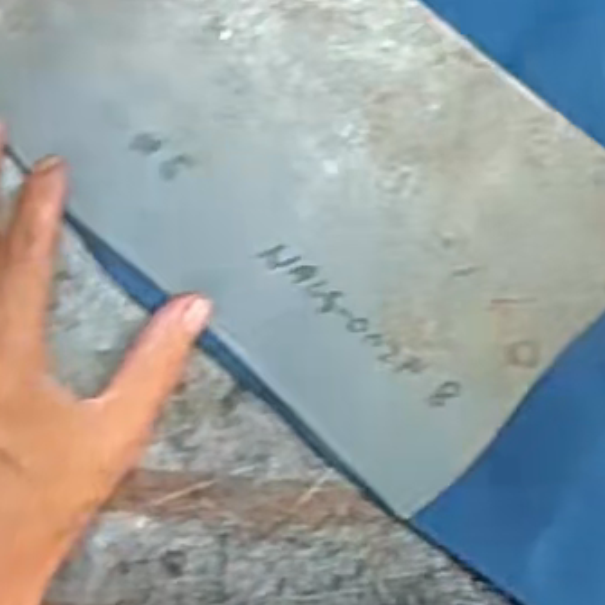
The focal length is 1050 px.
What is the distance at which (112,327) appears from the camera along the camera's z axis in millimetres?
406

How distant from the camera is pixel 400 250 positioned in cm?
40.2

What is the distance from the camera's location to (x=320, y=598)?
1.380 ft

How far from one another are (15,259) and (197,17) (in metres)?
0.112

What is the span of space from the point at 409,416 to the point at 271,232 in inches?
3.47

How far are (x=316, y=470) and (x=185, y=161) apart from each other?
0.425ft

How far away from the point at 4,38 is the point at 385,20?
142mm

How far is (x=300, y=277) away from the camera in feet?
1.320

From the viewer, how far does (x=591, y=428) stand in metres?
0.406

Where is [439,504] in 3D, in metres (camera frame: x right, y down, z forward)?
(0.053, 0.077, 0.411)

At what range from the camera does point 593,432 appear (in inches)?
15.97

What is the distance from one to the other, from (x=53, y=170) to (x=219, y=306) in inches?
3.12

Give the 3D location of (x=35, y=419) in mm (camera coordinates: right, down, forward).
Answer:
(-91, 40, 366)

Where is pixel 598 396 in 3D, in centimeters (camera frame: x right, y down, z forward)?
(11.4, 3.6, 40.5)

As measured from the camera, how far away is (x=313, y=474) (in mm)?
416

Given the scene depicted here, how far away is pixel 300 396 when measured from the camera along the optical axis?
40.8cm

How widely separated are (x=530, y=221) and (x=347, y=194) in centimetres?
7.1

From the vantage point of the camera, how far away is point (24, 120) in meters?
0.392
